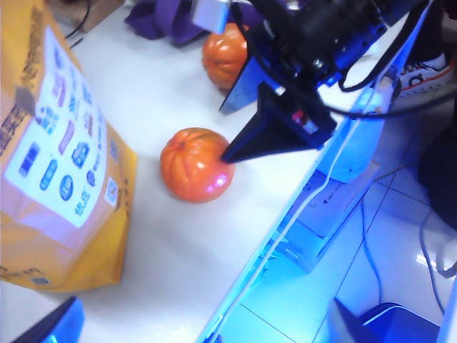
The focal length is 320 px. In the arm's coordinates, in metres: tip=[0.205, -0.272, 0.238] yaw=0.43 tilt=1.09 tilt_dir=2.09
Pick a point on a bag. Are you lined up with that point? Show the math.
Bag: pixel (61, 158)
Where the gripper would land, going straight down: below the picture
Error right in the picture ≈ -0.111 m
Error up in the picture ≈ 0.098 m
Picture right, in the arm's axes = (cos(yaw), sin(yaw)) = (cos(0.43), sin(0.43)) = (0.909, 0.417)
Picture up, in the arm's axes = (-sin(yaw), cos(yaw)) = (-0.417, 0.909)
Move = error right × picture right + error up × picture up = -0.111 × (0.909, 0.417) + 0.098 × (-0.417, 0.909) = (-0.142, 0.043) m
New position = tip + move = (0.205, -0.272) + (-0.142, 0.043) = (0.063, -0.229) m
Distance to move = √((-0.142)² + 0.043²) = 0.148 m
Lined up (within 0.02 m)? 0.148 ≥ 0.02, so no
